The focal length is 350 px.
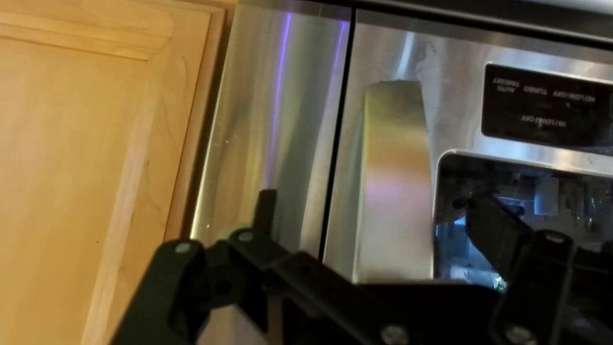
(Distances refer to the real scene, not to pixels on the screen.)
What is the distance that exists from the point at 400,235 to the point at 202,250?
101mm

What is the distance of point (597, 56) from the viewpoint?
22.0 cm

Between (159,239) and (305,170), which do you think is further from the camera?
(159,239)

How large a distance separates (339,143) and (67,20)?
26.2 centimetres

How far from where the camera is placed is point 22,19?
0.966ft

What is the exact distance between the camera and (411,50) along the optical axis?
21.7 cm

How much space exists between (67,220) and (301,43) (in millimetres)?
226

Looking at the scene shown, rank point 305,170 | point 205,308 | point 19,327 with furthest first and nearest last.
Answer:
point 19,327
point 305,170
point 205,308

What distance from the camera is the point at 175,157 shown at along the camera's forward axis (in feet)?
0.921

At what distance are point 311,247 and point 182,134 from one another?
0.156 metres

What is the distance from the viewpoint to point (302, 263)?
93mm

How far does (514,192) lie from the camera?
0.702ft

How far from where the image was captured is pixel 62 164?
28.3cm

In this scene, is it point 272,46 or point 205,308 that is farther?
point 272,46

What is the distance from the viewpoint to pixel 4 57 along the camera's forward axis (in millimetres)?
296

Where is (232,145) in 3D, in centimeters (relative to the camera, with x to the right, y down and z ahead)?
(-4.4, -1.6, 20.4)

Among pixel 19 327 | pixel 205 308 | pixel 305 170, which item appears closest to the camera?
pixel 205 308

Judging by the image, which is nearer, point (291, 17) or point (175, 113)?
point (291, 17)

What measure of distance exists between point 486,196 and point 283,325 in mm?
102

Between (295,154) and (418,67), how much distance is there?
3.66 inches

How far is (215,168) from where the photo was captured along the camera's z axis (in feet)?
0.662

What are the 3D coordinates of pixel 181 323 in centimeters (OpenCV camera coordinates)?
(-3.0, 3.5, 8.3)

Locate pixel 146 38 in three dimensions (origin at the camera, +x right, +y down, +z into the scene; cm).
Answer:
(-13.7, -11.4, 29.7)
